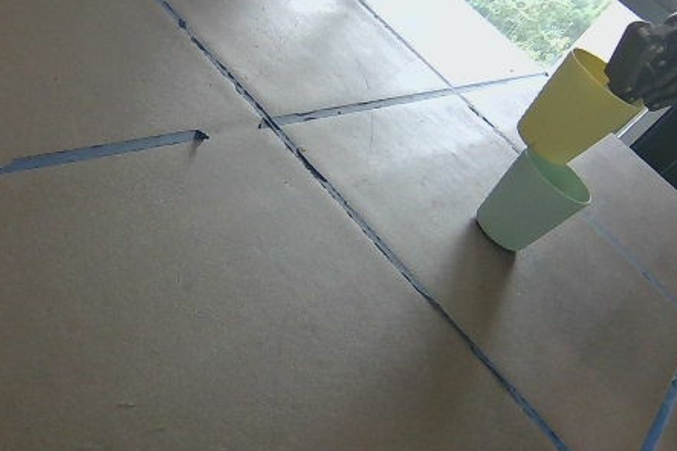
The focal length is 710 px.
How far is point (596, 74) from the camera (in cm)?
61.8
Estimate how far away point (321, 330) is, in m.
0.47
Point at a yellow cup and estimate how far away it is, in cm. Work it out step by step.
Pixel: (576, 109)
Opposite edges: (547, 83), (598, 140)
Span in the image = √((598 - 547)² + (140 - 83)²) = 76 px
Actual span ≈ 6.4 cm
Depth = focal length · actual span / span in the image = 710 · 6.4 / 76 = 59.8 cm
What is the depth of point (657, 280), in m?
0.82
